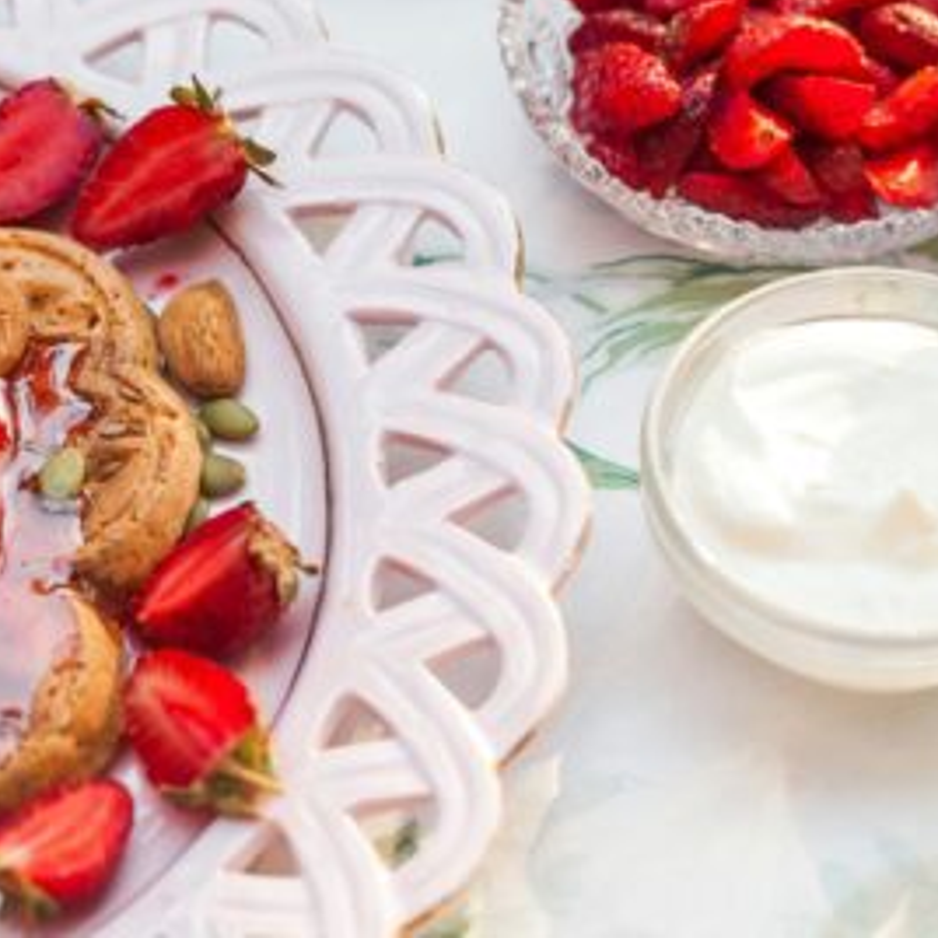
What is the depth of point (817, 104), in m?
0.976
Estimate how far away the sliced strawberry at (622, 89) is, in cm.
98.2
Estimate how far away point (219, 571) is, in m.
0.896
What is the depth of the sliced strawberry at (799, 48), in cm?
97.6
